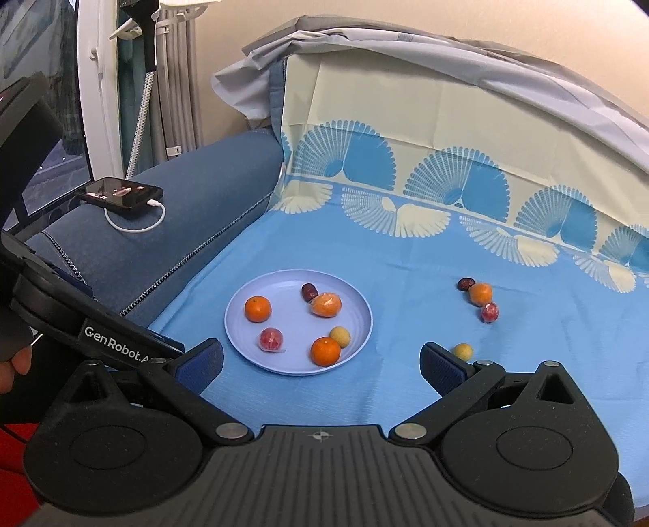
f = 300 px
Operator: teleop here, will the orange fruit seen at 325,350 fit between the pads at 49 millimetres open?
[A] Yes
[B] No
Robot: A
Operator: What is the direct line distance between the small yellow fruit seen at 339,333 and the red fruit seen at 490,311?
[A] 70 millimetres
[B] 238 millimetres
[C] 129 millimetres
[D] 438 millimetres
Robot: B
